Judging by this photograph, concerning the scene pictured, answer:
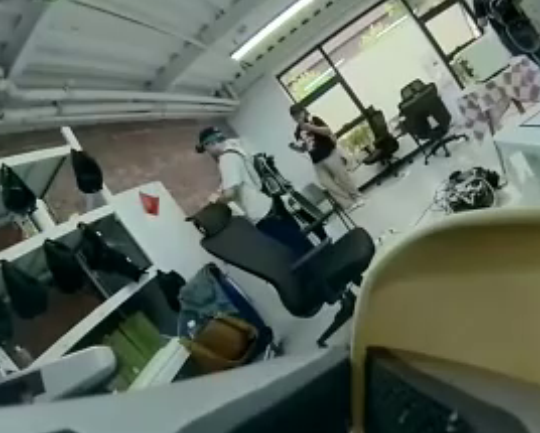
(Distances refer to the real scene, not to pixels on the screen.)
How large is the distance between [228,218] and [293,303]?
65.3cm

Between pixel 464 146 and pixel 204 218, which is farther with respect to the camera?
pixel 464 146

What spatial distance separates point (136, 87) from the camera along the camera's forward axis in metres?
3.568

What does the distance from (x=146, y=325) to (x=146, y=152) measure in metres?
2.127

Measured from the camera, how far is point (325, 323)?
2.133 meters

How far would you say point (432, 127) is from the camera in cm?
331.6

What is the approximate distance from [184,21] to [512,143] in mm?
3488

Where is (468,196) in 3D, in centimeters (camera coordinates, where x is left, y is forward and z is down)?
(-136.2, 181.0, -12.9)

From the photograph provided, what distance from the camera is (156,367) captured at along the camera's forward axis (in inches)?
60.77

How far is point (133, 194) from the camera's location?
6.663 feet

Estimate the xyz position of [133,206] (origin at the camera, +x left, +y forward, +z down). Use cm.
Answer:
(87.0, 197.1, -5.7)

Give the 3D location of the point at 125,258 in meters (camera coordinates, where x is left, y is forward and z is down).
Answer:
(0.745, 1.585, 0.217)

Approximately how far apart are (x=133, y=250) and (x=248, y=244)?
2.201 ft

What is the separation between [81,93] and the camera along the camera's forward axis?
7.801 feet

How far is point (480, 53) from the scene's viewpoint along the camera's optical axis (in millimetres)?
1551

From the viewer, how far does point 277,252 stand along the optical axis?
1855 millimetres

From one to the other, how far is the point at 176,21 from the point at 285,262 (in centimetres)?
275.7

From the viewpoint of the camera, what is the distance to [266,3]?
311.6 centimetres

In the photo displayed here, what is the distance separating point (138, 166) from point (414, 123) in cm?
321.5

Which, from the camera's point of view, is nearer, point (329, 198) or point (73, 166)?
point (73, 166)
